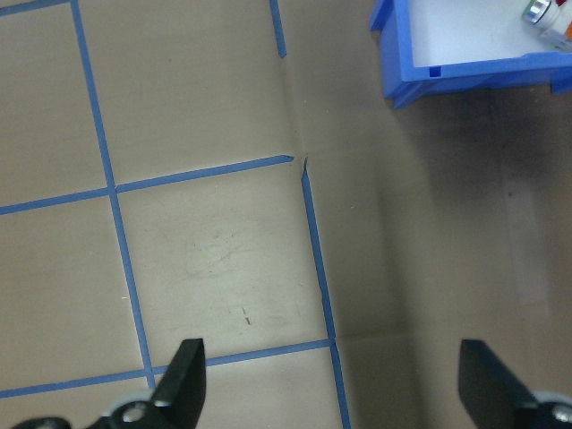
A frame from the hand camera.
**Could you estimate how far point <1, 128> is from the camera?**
roughly 20.7 inches

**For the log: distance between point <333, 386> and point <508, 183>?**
roughly 13.1 inches

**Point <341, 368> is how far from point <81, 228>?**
roughly 14.8 inches

